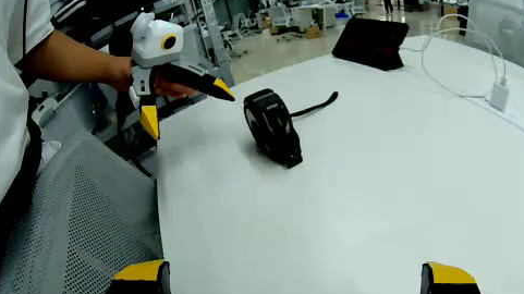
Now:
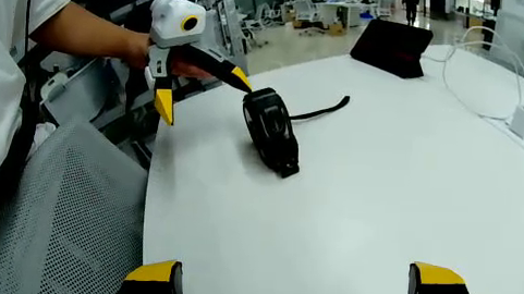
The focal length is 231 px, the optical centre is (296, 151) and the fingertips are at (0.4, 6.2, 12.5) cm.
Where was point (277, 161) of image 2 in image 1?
[281, 154]
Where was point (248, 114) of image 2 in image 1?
[251, 114]
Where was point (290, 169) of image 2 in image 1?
[294, 159]
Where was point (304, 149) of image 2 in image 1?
[303, 142]
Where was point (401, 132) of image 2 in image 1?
[389, 118]
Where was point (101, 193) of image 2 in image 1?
[111, 204]
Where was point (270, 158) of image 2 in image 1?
[274, 152]
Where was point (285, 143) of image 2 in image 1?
[287, 137]
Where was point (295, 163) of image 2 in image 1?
[298, 154]
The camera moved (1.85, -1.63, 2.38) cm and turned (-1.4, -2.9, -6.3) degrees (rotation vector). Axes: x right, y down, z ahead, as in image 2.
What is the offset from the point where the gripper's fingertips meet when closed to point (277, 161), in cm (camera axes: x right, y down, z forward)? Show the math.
Match in image 1: (281, 154)
Lens distortion: small
Corrected for the turn = (281, 154) rotated by (1.4, 2.9, 6.3) degrees = (293, 147)
Shift in x = 293 - 277 = 16 px
Pixels from centre = 293 - 296 = -3 px
Depth = (focal length · move right - pixels from centre · move ahead) / shift = (231 · 1.85 - (-3) · 2.38) / 16 = (427.35 - (-7.14)) / 16 = 434.49 / 16 = 27.2 cm
Right of the camera = (x - centre x) · depth / focal length = (277 - 296) · 27.2 / 231 = -2.2 cm
Down from the camera = (y - centre y) · depth / focal length = (161 - 151) · 27.2 / 231 = 1.2 cm
From the fingertips = (right, down, depth) - fingertips = (-2.2, 1.2, 27.2) - (0.4, 6.2, 12.5) = (-2.6, -5.0, 14.7) cm
Between the fingers? no
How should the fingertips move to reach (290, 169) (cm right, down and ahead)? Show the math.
Match in image 1: (294, 159)
Lens distortion: small
Corrected for the turn = (294, 159) rotated by (1.4, 2.9, 6.3) degrees = (305, 154)
Shift in x = 305 - 290 = 15 px
Pixels from centre = 305 - 296 = 9 px
Depth = (focal length · move right - pixels from centre · move ahead) / shift = (231 · 1.85 - 9 · 2.38) / 15 = (427.35 - 21.42) / 15 = 405.93 / 15 = 27.1 cm
Right of the camera = (x - centre x) · depth / focal length = (290 - 296) · 27.1 / 231 = -0.7 cm
Down from the camera = (y - centre y) · depth / focal length = (169 - 151) · 27.1 / 231 = 2.1 cm
From the fingertips = (right, down, depth) - fingertips = (-0.7, 2.1, 27.1) - (0.4, 6.2, 12.5) = (-1.1, -4.1, 14.6) cm
Between the fingers? no
